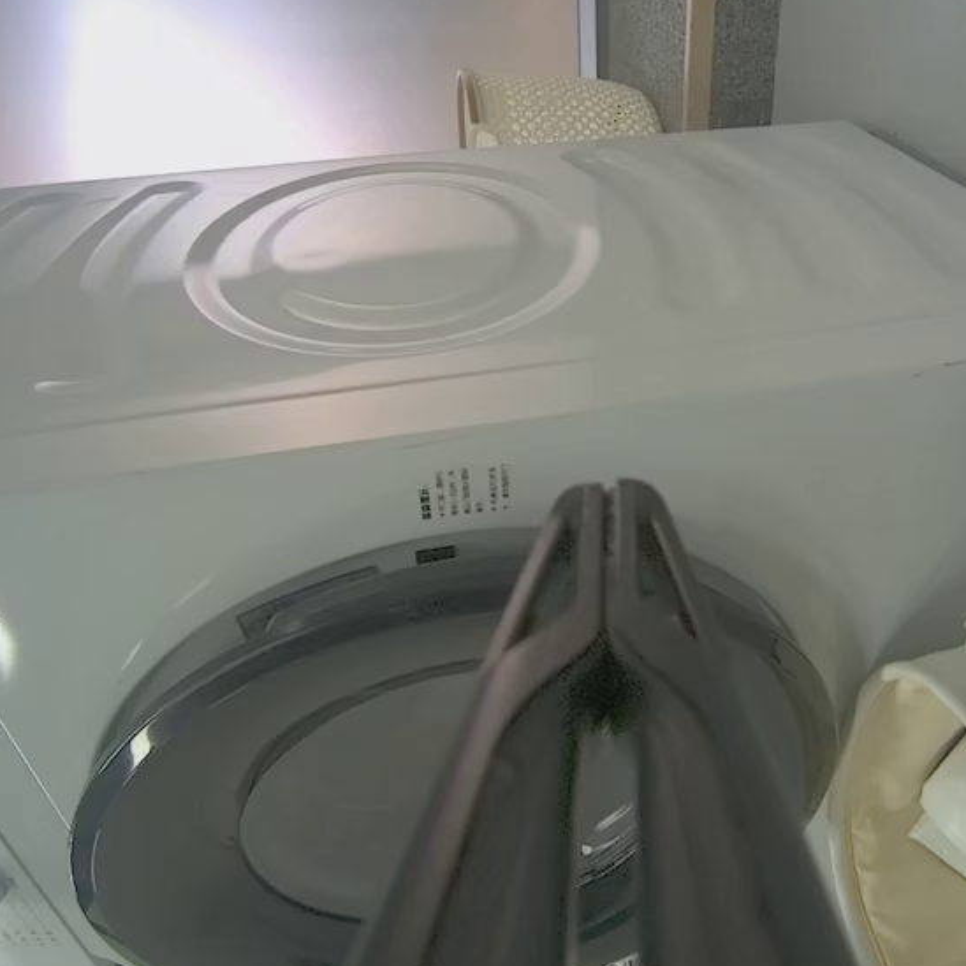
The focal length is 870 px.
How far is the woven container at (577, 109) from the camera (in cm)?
95.4
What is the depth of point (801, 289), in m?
0.517
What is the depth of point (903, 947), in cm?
56.4
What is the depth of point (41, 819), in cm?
45.6
